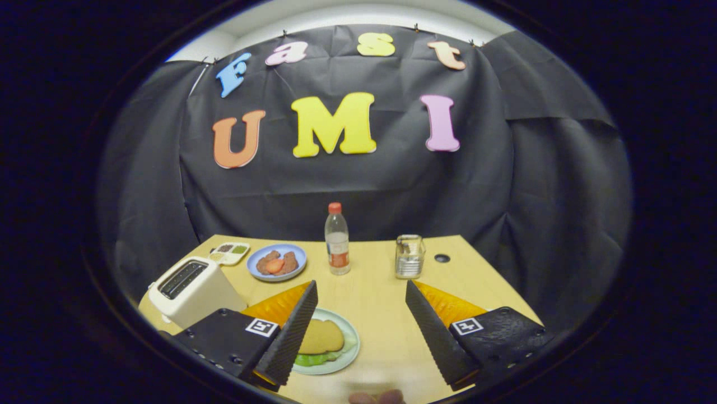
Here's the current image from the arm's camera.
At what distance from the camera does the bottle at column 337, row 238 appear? around 453 mm
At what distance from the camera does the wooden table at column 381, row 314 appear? around 329 mm
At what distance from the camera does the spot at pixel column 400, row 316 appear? around 319 mm
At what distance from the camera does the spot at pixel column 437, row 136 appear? around 688 mm
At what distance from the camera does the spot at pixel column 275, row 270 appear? around 466 mm
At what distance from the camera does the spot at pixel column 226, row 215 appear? around 747 mm
